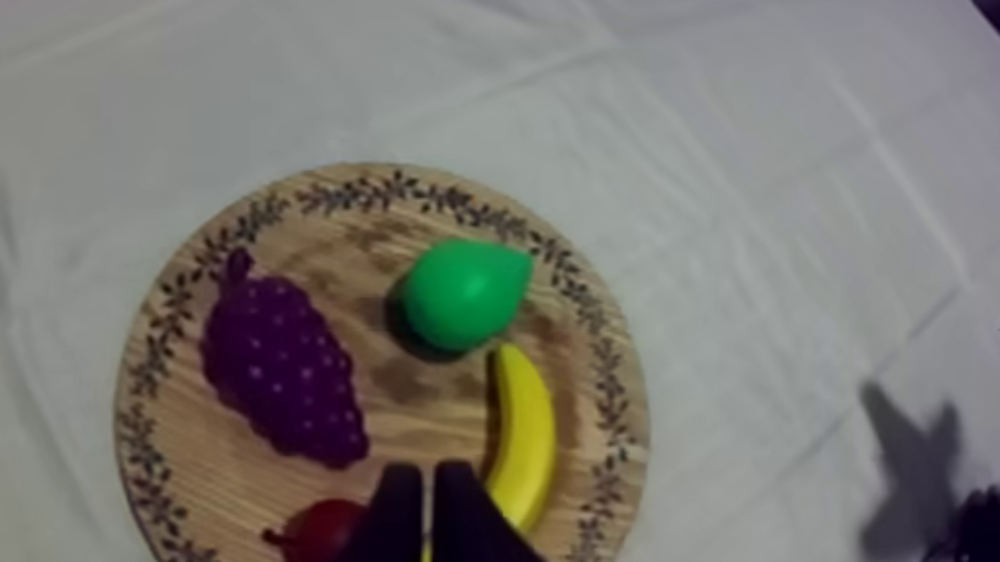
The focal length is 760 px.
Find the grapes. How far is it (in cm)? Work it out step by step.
Location: (282, 373)
Opposite edges: (215, 302), (369, 444)
Size in pixels = √((369 - 215)² + (444 - 302)²) = 209 px
Physical size ≈ 11.8 cm
Distance from the camera = focal length · physical size / size in pixels = 760 · 11.8 / 209 = 42.9 cm
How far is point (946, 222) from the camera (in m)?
0.62
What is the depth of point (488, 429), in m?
0.46
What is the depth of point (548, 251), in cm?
50.3
